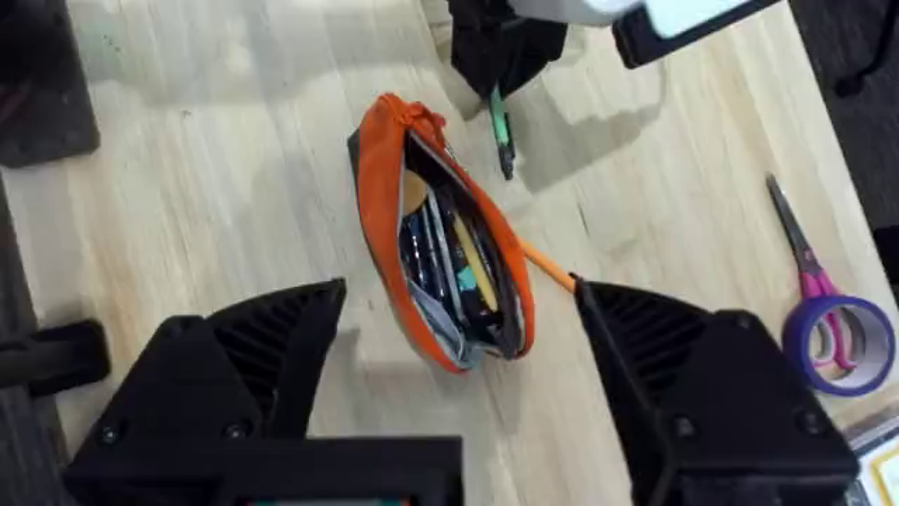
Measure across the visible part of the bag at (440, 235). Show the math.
True span ≈ 22.0 cm
Endpoints: (382, 95), (489, 354)
Span in the image = √((489 - 382)² + (354 - 95)²) = 280 px
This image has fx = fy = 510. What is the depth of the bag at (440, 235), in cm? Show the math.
Depth = focal length · true span / span in the image = 510 · 22.0 / 280 = 40.1 cm
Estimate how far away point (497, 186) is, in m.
0.469
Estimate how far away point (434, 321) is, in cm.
39.6
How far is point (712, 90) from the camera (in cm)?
53.1
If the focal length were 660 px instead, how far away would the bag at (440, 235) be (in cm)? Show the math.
Depth = focal length · true span / span in the image = 660 · 22.0 / 280 = 51.9 cm
